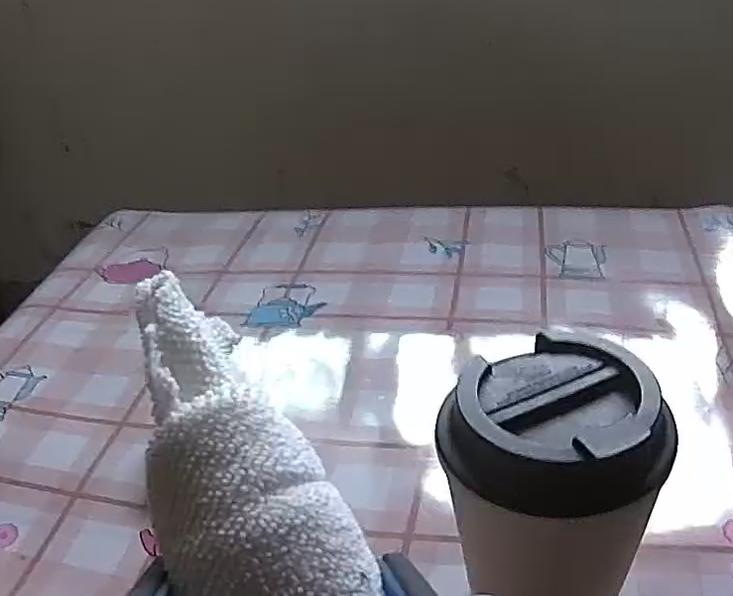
Q: Report the depth value at the cloth at pixel (x=261, y=543).
A. 110mm
B. 53mm
C. 25mm
D. 12mm
A: A.
Q: Point (x=46, y=395): more than 230mm from the lens or not?
A. Yes
B. No
A: A.
Q: Tell me how far into the scene point (x=623, y=427) sits, measured from the camera.
A. 109mm
B. 943mm
C. 224mm
D. 460mm
A: C.
Q: Estimate how far point (x=545, y=560) lies from point (x=459, y=131) in the physical scene.
A. 1050mm
B. 2031mm
A: A.
Q: Using depth, how far is point (x=450, y=148) from the cloth at pixel (x=261, y=543)?
A. 1169mm
B. 829mm
A: A.
Q: Straight-line distance, point (x=659, y=237) to point (x=46, y=395)?
A. 198mm
B. 502mm
C. 124mm
D. 315mm
A: B.
Q: What distance is point (x=626, y=245) from the camera at?
A. 585mm
B. 5864mm
C. 2719mm
D. 1261mm
A: A.
